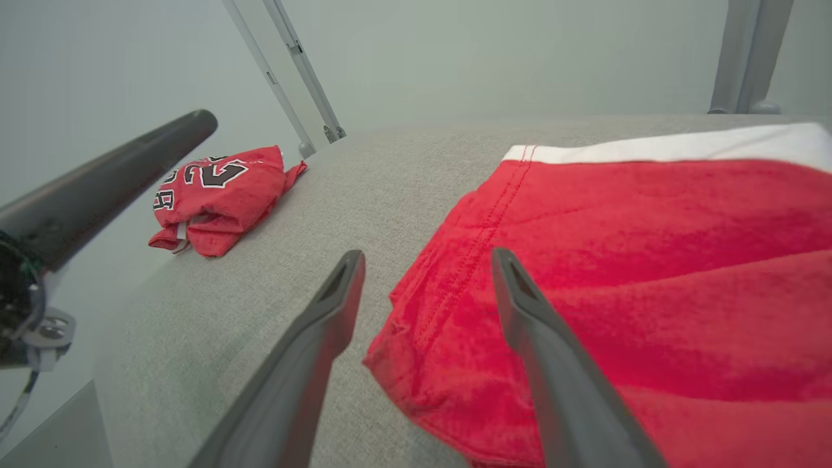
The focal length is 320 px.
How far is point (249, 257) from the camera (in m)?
0.32
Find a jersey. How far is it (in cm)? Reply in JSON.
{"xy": [214, 195], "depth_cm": 33.2}
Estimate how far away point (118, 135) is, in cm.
67.8
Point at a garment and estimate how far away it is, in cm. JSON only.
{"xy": [649, 260], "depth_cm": 11.7}
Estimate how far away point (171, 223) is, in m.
0.38
